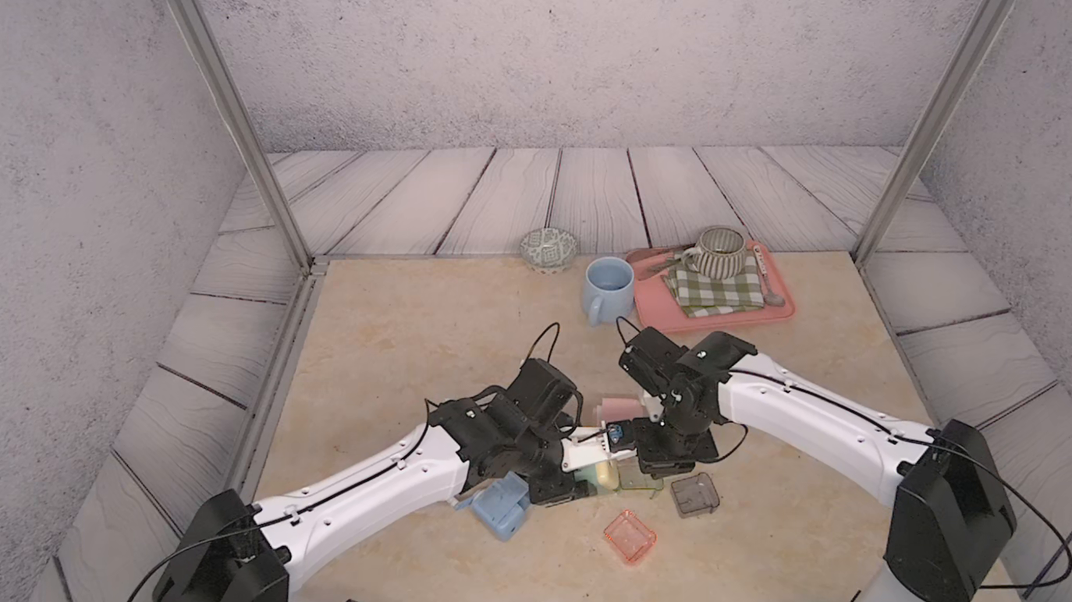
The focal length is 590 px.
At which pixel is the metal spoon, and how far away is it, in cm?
(773, 301), 114.4 cm
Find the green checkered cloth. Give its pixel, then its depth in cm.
(697, 295), 114.7 cm
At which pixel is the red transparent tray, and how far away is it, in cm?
(626, 532), 87.0 cm
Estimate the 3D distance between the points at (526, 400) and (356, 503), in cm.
20.4
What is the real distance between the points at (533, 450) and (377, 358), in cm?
52.3
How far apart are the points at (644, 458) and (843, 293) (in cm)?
68.4
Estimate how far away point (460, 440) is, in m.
0.56
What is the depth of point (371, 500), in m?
0.49
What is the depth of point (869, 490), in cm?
49.8
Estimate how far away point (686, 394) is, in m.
0.61
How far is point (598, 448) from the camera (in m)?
0.69
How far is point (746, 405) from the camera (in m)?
0.57
